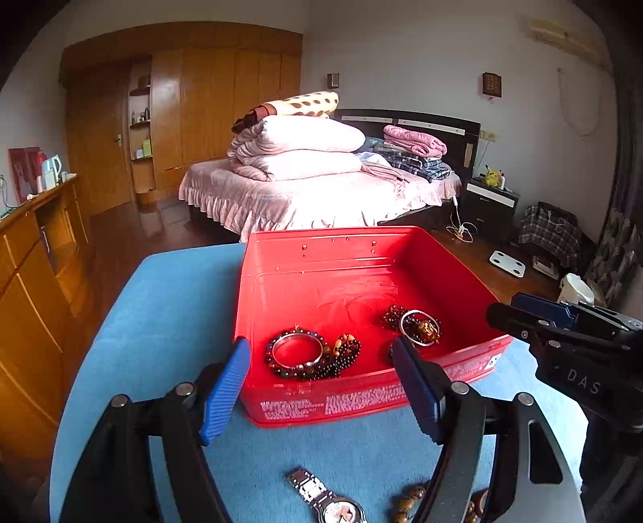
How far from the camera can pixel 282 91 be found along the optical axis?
9.776 feet

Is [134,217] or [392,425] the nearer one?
[392,425]

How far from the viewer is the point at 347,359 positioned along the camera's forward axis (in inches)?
8.64

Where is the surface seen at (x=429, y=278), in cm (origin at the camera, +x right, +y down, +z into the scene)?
(15.3, 0.6, 32.7)

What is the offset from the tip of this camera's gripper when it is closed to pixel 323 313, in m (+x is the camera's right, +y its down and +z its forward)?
(0.002, 0.011, 0.157)

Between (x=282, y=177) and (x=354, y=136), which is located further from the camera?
(x=354, y=136)

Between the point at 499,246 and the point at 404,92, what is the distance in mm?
1907

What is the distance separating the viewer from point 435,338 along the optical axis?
0.242m

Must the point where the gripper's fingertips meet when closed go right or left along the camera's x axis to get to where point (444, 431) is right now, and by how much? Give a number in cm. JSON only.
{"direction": "right", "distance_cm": 3.8}

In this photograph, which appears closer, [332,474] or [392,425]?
[332,474]

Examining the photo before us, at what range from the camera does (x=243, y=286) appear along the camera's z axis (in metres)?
0.218

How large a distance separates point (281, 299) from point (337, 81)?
352.0cm

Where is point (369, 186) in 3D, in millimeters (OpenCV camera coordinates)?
(237, -433, 1161)

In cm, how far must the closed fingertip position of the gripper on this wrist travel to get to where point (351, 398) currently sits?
5.9

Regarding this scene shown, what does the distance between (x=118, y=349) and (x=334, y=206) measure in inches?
37.11

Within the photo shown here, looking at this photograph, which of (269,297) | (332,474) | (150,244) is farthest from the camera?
(150,244)

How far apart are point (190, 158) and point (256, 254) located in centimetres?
321.3

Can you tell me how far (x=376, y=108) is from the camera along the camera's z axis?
241.5cm

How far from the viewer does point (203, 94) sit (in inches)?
90.76

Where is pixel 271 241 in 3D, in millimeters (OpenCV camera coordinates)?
(-66, -43, 323)

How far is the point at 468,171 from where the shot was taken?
193.2 centimetres

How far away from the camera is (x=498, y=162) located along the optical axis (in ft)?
5.568

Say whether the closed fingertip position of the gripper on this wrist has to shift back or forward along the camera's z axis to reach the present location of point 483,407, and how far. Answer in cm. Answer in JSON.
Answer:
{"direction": "back", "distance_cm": 7.3}

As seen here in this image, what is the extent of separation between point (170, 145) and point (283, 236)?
319.7 cm

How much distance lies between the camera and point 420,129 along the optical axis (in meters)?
2.122

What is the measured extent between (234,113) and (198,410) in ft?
12.065

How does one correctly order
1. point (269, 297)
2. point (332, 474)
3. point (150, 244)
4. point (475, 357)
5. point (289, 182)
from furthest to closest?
point (150, 244)
point (289, 182)
point (269, 297)
point (475, 357)
point (332, 474)
